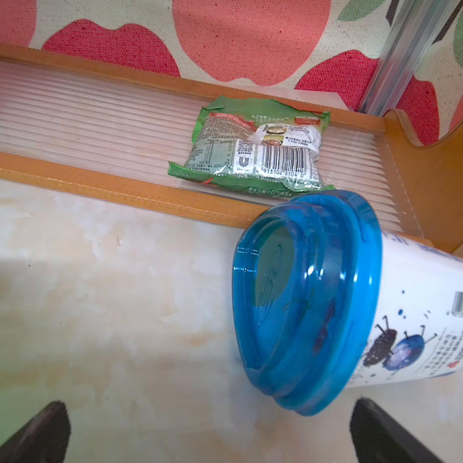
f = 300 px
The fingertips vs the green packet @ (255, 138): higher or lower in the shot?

lower

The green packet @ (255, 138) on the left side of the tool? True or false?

false

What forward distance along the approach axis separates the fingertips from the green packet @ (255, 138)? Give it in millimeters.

195

